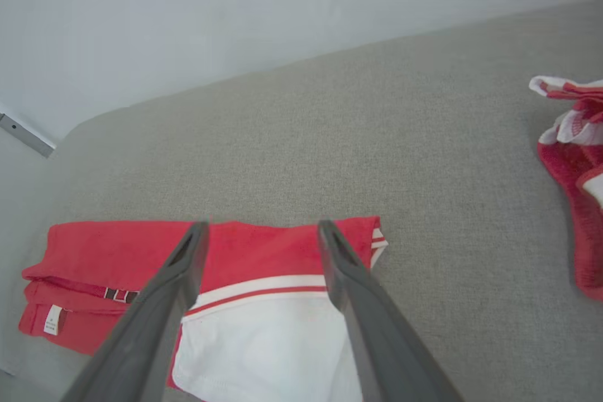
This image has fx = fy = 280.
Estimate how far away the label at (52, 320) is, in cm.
31.0
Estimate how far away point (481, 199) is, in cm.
20.5
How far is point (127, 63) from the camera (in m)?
0.65
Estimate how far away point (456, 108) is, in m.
0.25
